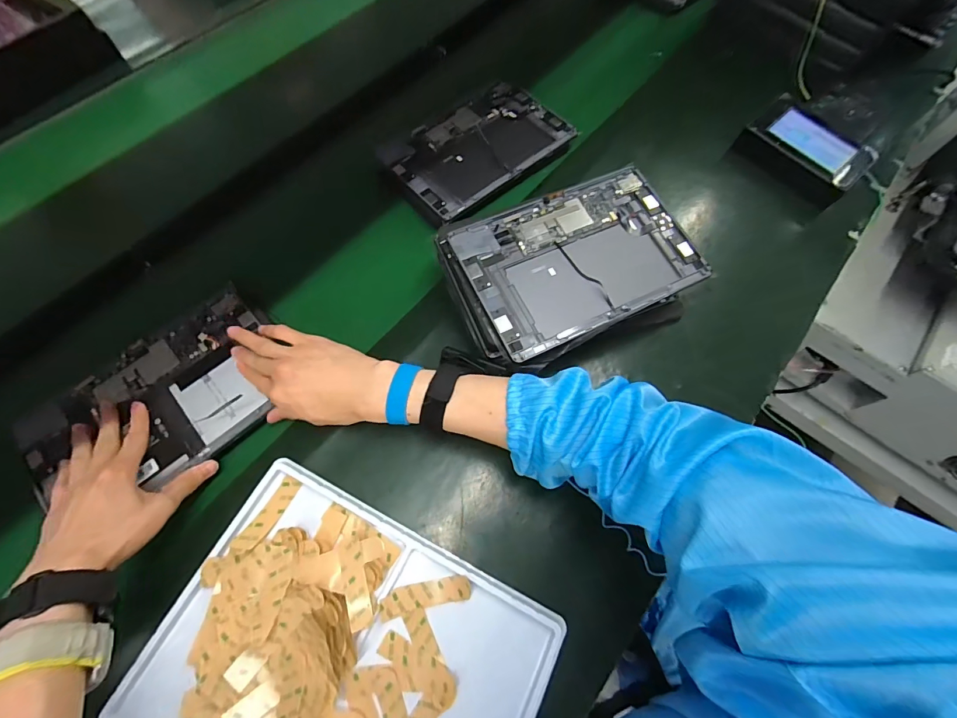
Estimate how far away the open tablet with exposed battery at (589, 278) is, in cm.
45.4
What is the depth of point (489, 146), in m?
0.580
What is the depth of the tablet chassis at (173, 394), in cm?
43.1
